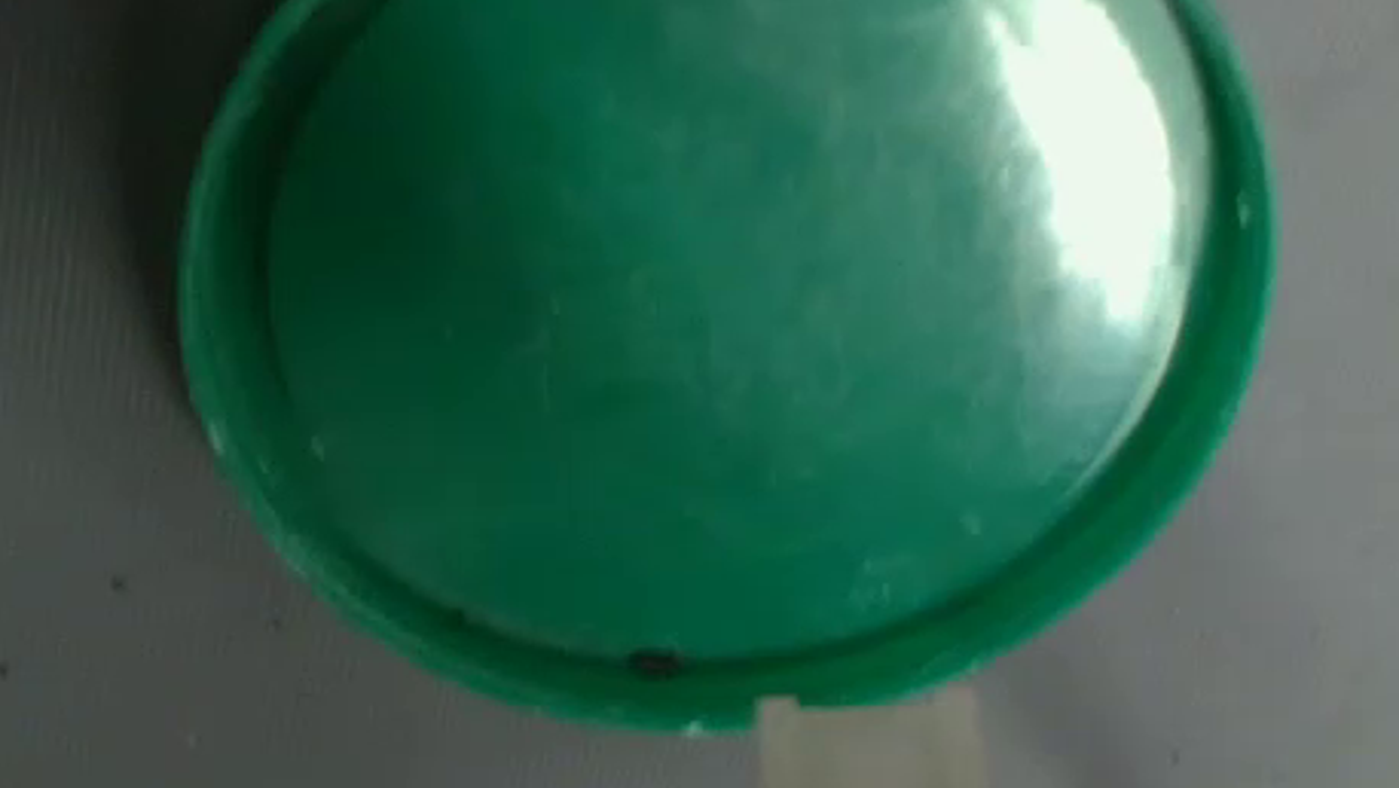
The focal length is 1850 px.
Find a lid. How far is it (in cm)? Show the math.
Position in the image: (728, 236)
Edge pixels: (184, 247), (1266, 247)
Apparent span = 1266 - 184 = 1082 px
Physical span ≈ 8.8 cm
Depth = focal length × physical span / apparent span = 1850 × 8.8 / 1082 = 15.0 cm
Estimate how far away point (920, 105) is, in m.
0.15
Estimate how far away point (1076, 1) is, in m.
0.15
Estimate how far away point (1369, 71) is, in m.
0.16
